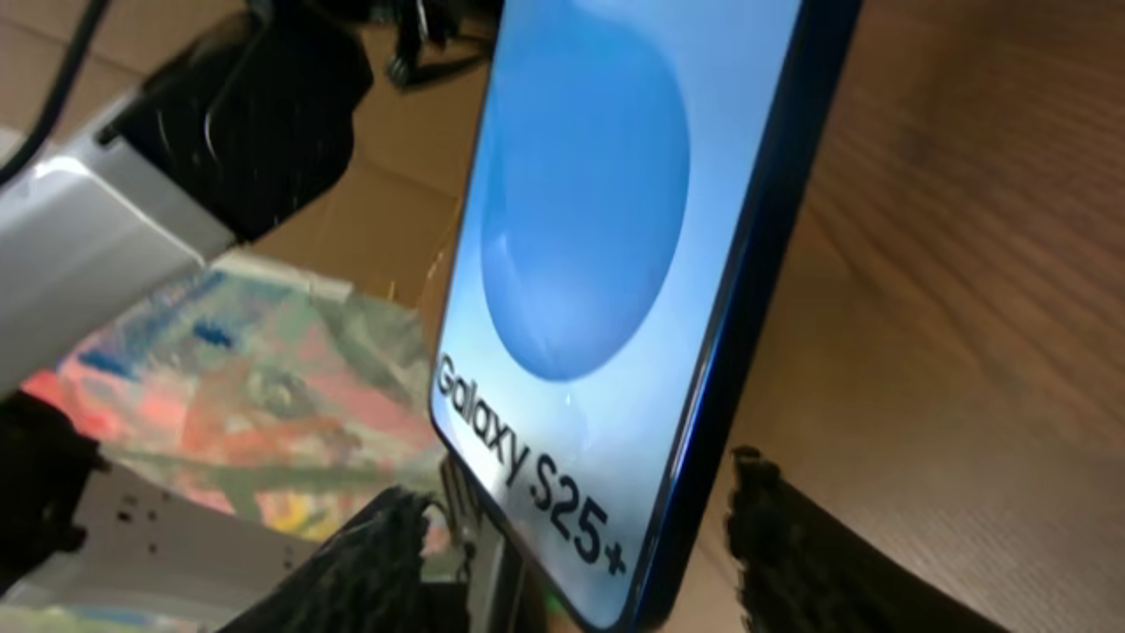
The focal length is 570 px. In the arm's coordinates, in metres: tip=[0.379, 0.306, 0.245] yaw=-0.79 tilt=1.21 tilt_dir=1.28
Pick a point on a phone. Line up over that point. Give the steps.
Phone: at (658, 97)
Spot straight below the gripper: (556, 523)
Gap right in the picture ≈ 0.049 m
Gap up in the picture ≈ 0.041 m
Picture right, in the arm's axes = (cos(yaw), sin(yaw)) = (cos(-0.79), sin(-0.79)) = (0.704, -0.710)
Picture up, in the arm's axes = (-sin(yaw), cos(yaw)) = (0.710, 0.704)
Move = gap right · picture right + gap up · picture up = 0.049 · (0.704, -0.710) + 0.041 · (0.710, 0.704) = (0.064, -0.006) m
Goal = tip + move = (0.379, 0.306) + (0.064, -0.006) = (0.443, 0.300) m
Distance to move = √(0.064² + (-0.006)²) = 0.064 m
Lined up to begin with (within 0.02 m)? 0.064 ≥ 0.02, so no
